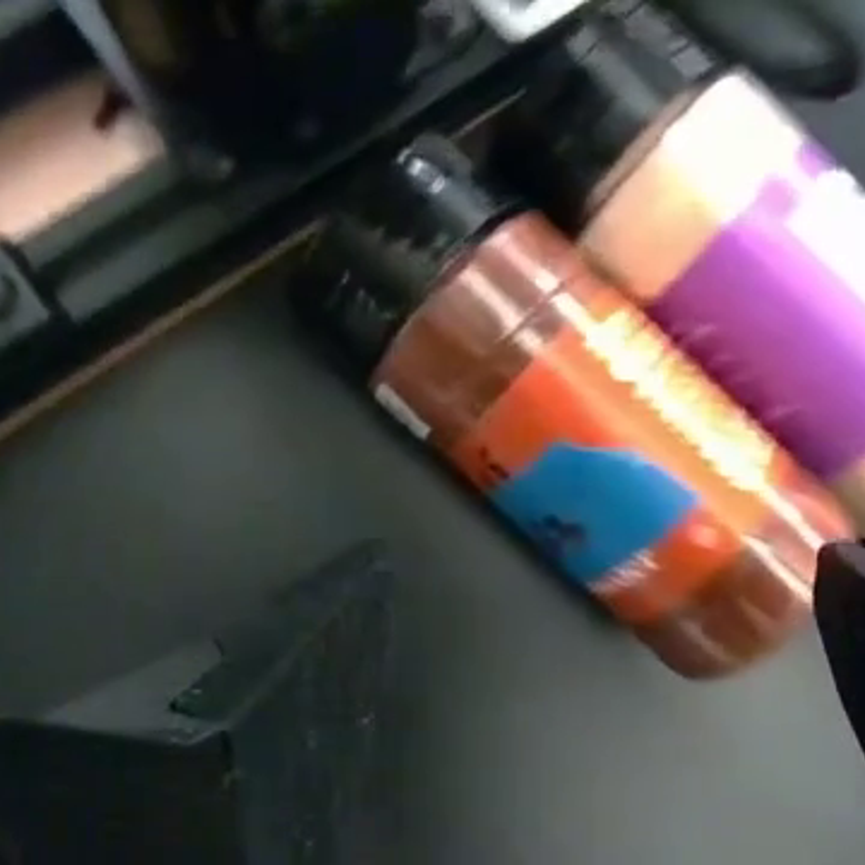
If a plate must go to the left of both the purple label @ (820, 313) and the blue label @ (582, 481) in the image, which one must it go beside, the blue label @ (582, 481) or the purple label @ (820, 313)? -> the blue label
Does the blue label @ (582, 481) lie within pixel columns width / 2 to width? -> yes
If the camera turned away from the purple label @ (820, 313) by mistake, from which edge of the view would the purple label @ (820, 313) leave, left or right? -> right
